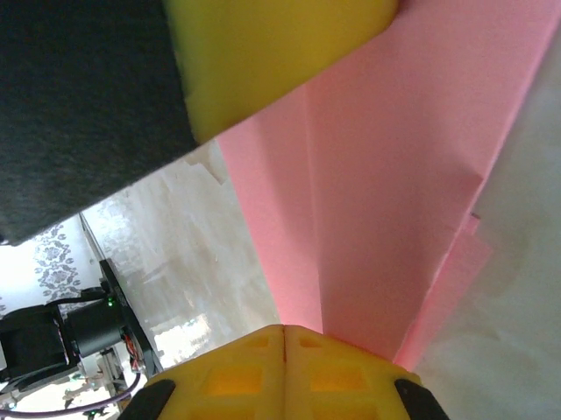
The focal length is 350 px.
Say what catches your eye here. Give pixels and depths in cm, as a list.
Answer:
- paper (394, 201): 6.5 cm

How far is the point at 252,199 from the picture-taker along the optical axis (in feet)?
0.360

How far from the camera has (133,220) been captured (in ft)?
0.901

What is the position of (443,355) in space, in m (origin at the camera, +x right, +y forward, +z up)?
(0.032, 0.067, -0.028)

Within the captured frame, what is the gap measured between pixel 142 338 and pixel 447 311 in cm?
41.2

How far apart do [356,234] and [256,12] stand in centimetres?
5.0

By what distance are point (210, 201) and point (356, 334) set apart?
0.079 m

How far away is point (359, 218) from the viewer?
0.240 feet

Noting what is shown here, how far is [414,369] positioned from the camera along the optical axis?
0.245 feet

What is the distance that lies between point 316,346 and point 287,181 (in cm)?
4.1

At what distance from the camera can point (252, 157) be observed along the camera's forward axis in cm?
10.1

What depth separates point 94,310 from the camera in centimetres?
43.7

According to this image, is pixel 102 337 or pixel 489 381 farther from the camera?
pixel 102 337

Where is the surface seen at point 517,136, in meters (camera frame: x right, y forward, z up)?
(0.033, 0.047, 0.011)

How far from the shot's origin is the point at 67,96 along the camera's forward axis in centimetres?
3.8

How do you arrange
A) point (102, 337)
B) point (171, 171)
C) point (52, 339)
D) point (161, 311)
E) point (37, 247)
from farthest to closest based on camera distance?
point (37, 247) > point (102, 337) > point (52, 339) > point (161, 311) > point (171, 171)

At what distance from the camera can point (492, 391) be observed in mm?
61

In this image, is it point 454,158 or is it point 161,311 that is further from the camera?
point 161,311
